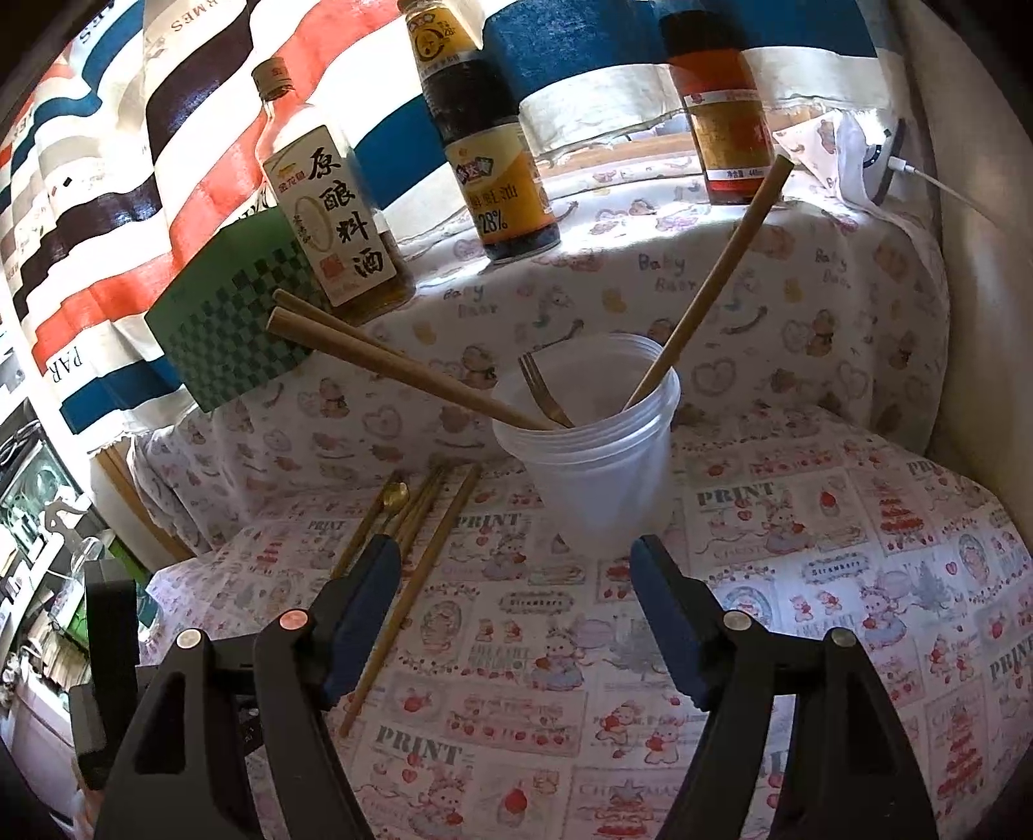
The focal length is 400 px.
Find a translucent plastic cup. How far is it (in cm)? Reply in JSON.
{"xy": [604, 483], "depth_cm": 18.1}
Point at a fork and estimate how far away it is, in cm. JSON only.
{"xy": [529, 366], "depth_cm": 22.5}
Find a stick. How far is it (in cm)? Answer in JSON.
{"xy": [414, 587], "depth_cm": 25.4}
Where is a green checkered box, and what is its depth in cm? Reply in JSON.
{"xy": [210, 319], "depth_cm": 25.3}
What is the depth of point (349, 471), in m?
0.370
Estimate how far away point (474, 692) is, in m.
0.179
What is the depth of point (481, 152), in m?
0.217
